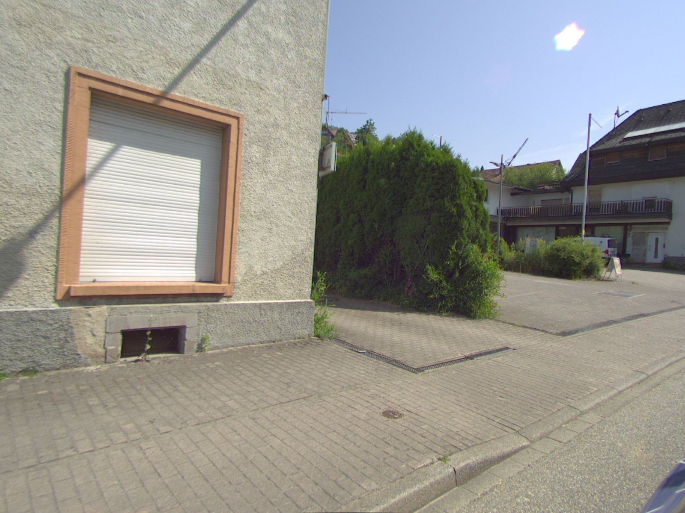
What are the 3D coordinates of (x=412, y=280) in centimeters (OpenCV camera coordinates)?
(158, 53, 963)

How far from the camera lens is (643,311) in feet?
32.3

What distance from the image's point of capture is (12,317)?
4.01m

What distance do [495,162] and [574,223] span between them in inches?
661

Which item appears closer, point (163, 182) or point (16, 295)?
point (16, 295)

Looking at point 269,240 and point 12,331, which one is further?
point 269,240

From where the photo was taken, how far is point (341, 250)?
1161 centimetres

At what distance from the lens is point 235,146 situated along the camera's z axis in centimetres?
539

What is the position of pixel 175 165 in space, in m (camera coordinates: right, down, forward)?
(-2.02, -1.06, 5.16)

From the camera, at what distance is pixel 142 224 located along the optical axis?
4.94m

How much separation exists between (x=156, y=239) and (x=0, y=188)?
4.98ft

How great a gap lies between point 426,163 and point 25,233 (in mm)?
7417

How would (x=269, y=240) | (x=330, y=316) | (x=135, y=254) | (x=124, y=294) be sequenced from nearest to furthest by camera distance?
(x=124, y=294), (x=135, y=254), (x=269, y=240), (x=330, y=316)

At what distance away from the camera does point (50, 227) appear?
13.8 feet

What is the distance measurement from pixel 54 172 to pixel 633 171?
35.1m

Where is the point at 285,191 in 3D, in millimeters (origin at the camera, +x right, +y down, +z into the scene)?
(-786, -872, 5931)

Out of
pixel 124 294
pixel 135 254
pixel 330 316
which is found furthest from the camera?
pixel 330 316

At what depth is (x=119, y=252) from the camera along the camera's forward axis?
4.82 meters

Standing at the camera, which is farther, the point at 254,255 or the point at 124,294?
the point at 254,255

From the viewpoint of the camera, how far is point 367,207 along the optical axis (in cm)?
1057

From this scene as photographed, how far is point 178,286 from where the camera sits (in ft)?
16.3

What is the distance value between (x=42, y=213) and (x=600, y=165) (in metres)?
37.6

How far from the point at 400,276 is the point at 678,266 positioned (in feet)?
87.4
